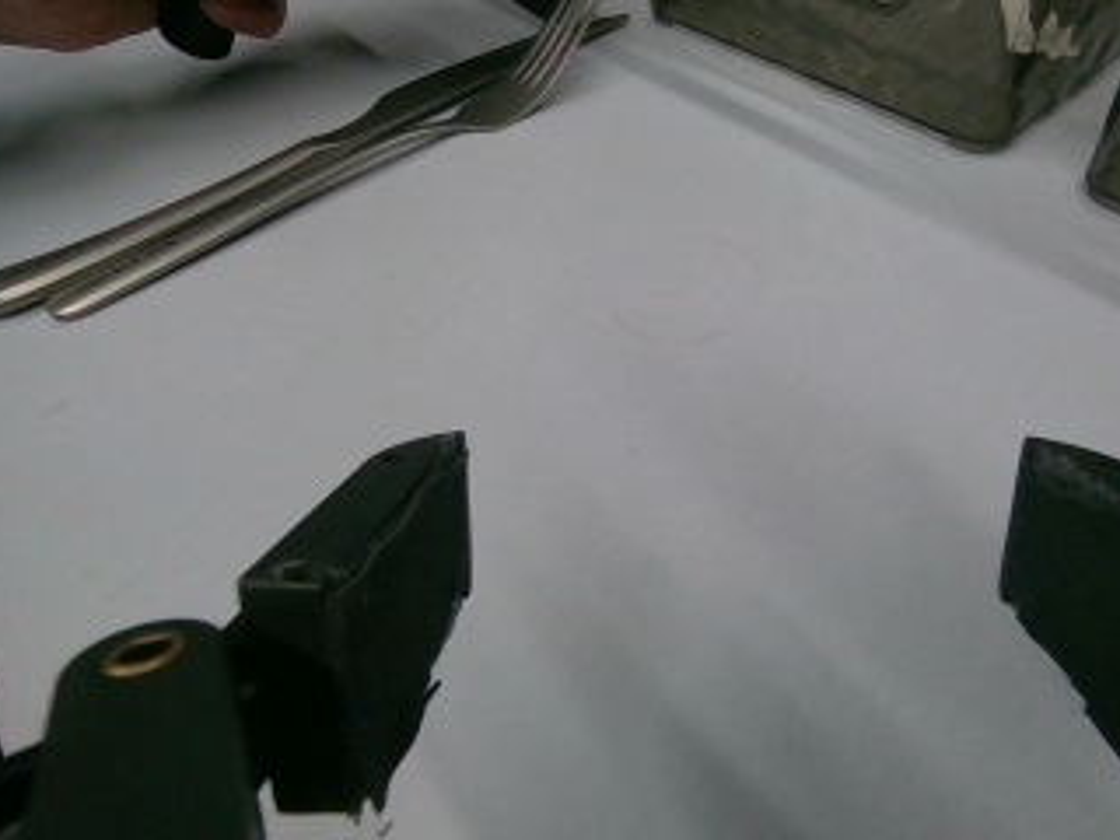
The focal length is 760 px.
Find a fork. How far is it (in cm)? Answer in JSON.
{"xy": [509, 99], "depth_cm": 25.8}
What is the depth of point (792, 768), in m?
0.123
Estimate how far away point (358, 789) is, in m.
0.067
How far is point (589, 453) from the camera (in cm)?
16.7
